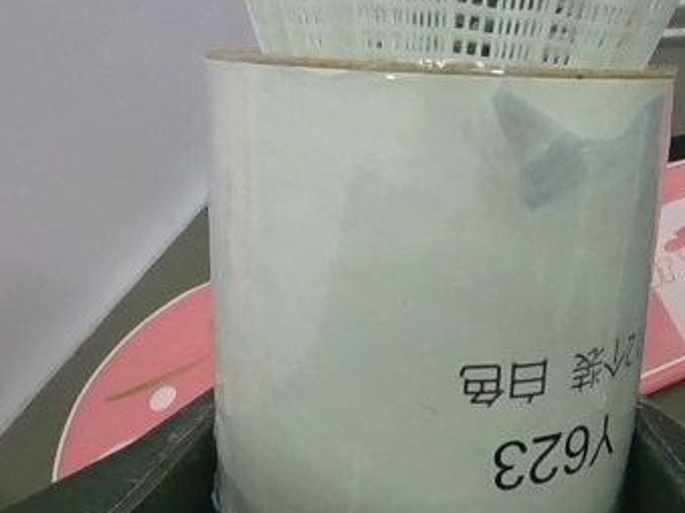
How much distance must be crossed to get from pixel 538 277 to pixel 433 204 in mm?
14

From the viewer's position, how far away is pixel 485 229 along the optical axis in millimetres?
76

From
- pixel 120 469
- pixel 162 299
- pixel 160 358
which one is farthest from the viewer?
pixel 162 299

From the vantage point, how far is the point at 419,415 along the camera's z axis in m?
0.082

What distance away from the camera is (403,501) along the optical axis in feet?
0.281

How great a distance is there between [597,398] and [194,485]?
0.188 feet

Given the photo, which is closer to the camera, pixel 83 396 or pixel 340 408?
pixel 340 408

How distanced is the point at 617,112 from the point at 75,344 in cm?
70.3

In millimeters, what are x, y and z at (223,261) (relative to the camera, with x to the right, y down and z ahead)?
(-14, 1, 95)

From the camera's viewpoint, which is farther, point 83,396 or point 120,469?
point 83,396

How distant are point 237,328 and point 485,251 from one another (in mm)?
32

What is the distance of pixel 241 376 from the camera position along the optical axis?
9.5 centimetres

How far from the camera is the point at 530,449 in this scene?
0.085 meters

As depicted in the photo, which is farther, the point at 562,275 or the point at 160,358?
the point at 160,358

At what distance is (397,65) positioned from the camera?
0.075 m

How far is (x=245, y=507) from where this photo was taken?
10.0cm

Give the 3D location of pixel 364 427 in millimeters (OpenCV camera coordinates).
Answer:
(2, 18, 84)

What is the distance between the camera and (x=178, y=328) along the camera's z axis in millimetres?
625

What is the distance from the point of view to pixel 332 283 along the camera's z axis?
81 millimetres

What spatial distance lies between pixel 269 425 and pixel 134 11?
722 millimetres

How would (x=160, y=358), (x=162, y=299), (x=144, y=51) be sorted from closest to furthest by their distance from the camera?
(x=160, y=358)
(x=162, y=299)
(x=144, y=51)

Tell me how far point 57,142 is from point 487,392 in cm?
69.6

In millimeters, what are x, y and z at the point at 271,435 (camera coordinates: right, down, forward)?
(-8, 21, 92)
